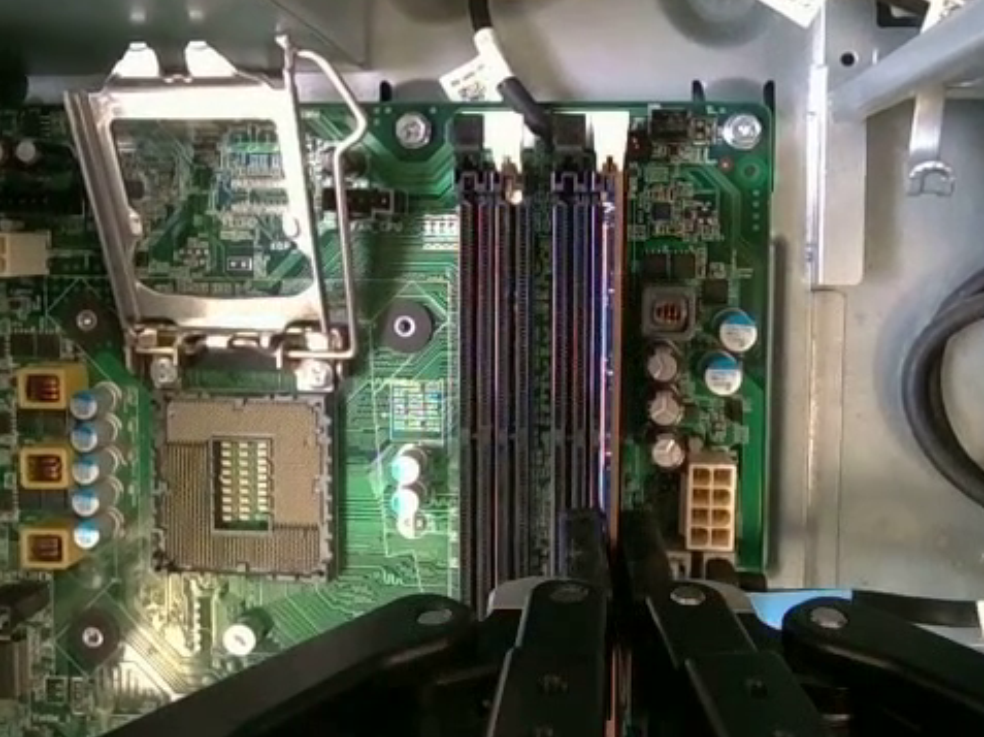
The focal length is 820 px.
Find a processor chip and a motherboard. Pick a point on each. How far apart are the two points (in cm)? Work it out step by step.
Processor chip: pixel (244, 461), depth ≈ 18.6 cm
Motherboard: pixel (155, 482), depth ≈ 18.6 cm
Difference in the image plane ≈ 2.1 cm
Depth difference = 18.6 - 18.6 = 0.0 cm
Distance = sqrt(difference in the image plane^2 + depth difference^2) = sqrt(2.1^2 + 0.0^2) = 2.1 cm
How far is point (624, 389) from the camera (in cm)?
17.6
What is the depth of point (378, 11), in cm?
19.0
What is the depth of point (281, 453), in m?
0.185
